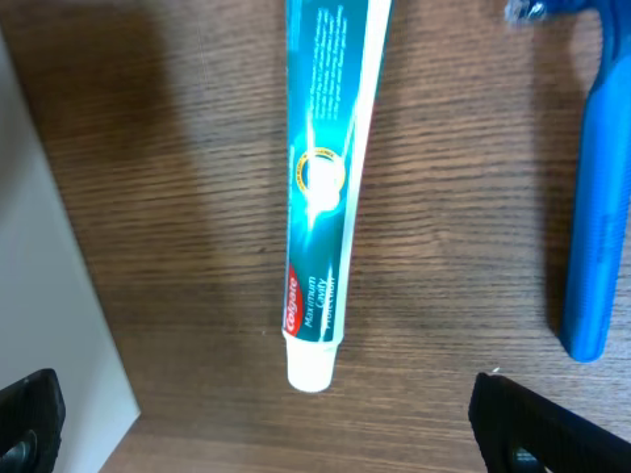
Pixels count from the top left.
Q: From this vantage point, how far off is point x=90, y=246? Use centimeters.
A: 16.5 centimeters.
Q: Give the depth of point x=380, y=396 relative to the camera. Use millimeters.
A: 169 millimeters.
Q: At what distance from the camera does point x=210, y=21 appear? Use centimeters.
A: 12.9 centimeters.
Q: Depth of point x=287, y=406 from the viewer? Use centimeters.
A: 17.8 centimeters.
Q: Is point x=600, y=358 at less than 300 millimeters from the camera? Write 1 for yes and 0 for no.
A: 1
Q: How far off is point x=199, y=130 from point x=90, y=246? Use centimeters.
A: 7.0 centimeters.
